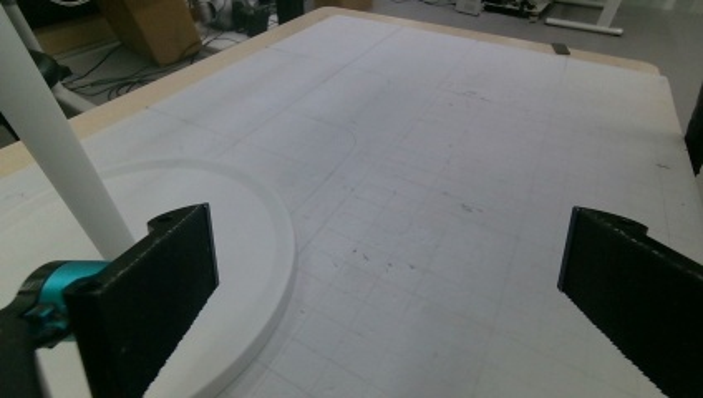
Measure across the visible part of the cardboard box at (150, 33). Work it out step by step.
Actual size ~ 42.1 cm
Opposite edges: (116, 33), (198, 33)
Size in the image = 198 - 116 = 82 px
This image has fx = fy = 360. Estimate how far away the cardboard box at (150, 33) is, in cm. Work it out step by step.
Depth = focal length * actual size / size in the image = 360 * 42.1 / 82 = 184.8 cm
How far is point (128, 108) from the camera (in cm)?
38.3
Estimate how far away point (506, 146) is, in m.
0.342
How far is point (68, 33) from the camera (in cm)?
187.3
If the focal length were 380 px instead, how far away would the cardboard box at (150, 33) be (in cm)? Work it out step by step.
Depth = focal length * actual size / size in the image = 380 * 42.1 / 82 = 195.1 cm
